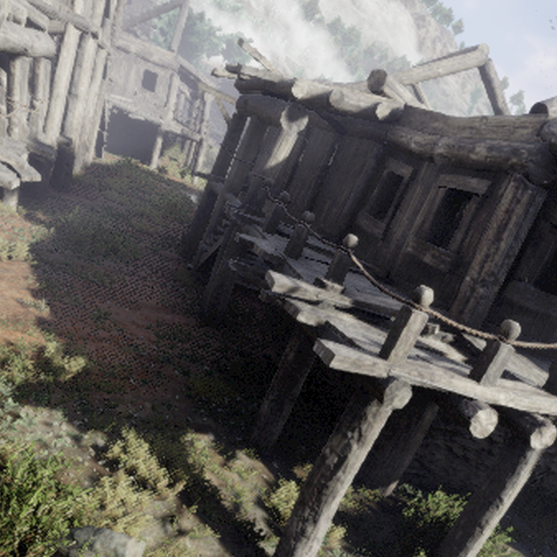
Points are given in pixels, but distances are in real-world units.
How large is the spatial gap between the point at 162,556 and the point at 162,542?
305 millimetres

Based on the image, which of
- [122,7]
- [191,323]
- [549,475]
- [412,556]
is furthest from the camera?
[122,7]

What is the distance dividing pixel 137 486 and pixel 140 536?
1.73 ft

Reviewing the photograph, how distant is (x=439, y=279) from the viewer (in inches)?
338

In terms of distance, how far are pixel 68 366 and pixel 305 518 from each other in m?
4.12

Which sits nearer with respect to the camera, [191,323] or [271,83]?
[191,323]

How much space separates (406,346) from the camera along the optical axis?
5.08m

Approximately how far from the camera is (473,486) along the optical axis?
9.01m

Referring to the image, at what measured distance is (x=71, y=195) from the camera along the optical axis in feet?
60.2

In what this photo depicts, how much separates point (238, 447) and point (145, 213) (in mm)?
13749

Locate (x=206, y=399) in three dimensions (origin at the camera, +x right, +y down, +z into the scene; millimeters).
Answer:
(-1120, 1920, 8050)

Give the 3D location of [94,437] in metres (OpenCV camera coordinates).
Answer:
(-2.25, 1.96, 6.26)

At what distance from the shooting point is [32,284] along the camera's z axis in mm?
10129

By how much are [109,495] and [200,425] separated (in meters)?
2.15

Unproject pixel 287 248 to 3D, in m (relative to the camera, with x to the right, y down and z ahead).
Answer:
(0.15, -0.42, 8.61)

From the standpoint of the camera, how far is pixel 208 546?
18.5 feet

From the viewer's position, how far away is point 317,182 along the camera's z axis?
14.2 metres

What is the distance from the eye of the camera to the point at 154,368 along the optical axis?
28.1 ft

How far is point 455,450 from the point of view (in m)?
8.64

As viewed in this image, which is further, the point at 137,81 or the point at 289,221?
the point at 137,81

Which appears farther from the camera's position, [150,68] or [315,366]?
[150,68]

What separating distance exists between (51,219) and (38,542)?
1226cm

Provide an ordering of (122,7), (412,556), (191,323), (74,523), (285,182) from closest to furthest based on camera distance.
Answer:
(74,523), (412,556), (191,323), (285,182), (122,7)
